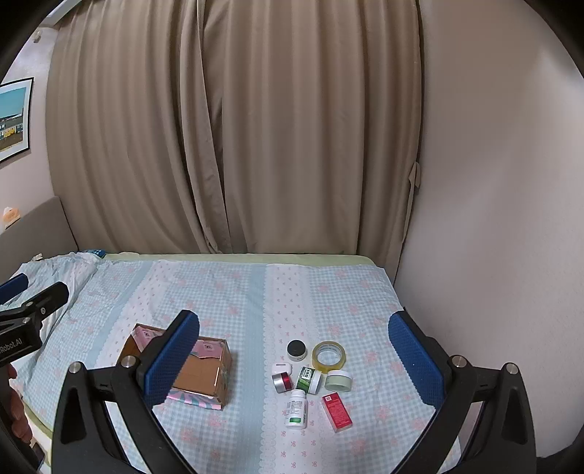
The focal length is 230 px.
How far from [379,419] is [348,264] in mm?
685

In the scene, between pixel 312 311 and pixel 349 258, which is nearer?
pixel 312 311

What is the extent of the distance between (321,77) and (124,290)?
1.217 metres

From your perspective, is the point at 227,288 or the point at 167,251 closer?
the point at 227,288

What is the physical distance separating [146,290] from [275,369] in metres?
0.639

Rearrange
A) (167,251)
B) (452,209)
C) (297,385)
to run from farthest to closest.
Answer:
(167,251)
(452,209)
(297,385)

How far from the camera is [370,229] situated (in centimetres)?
104.7

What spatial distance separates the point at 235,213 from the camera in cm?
102.4

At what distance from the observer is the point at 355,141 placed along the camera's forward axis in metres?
0.829

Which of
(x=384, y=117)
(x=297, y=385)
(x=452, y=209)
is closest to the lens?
(x=297, y=385)

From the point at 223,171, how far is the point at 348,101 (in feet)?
2.049

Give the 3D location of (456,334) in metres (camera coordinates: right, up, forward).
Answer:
(0.587, -0.314, 0.595)

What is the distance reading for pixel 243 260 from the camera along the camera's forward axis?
3.344 feet

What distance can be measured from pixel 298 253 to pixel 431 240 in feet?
2.022

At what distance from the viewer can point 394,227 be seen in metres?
1.001

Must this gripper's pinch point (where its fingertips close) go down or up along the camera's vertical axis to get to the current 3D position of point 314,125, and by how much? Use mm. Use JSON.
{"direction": "up", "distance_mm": 518}

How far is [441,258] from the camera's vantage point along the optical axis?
73.2cm

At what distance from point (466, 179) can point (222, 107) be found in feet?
3.159

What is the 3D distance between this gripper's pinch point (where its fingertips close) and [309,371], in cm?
48.6

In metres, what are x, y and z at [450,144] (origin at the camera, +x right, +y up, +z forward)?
(0.595, 0.384, 0.621)

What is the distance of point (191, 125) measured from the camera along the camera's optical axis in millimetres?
754

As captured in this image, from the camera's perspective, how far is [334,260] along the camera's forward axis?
1020 millimetres

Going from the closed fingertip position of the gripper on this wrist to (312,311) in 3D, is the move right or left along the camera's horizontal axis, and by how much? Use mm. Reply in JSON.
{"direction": "right", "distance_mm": 72}

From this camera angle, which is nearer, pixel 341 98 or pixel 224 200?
pixel 341 98

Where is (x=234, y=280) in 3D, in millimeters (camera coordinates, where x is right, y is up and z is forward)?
(-231, -140, 888)

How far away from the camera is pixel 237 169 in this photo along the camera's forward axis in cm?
89.5

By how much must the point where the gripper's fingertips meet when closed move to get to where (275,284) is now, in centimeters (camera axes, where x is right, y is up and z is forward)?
(-6.2, -11.5, 74.8)
